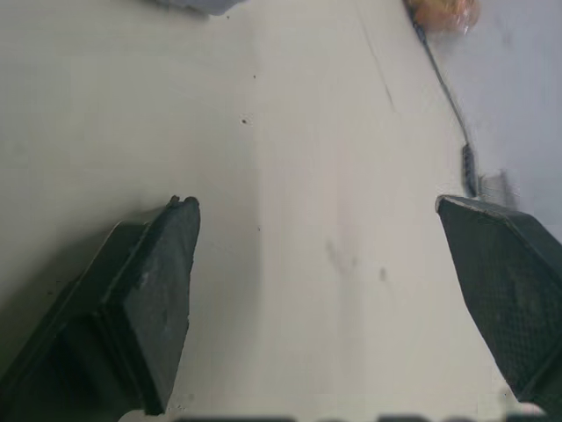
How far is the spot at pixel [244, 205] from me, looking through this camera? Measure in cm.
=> 12.1 centimeters.
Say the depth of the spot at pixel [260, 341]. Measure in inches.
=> 4.3 inches.
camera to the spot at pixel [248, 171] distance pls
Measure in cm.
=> 12.7 centimeters.
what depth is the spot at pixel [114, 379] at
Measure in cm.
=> 6.0 centimeters.
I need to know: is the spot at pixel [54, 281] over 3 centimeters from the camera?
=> Yes.
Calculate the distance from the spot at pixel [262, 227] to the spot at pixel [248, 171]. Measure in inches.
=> 0.8 inches.
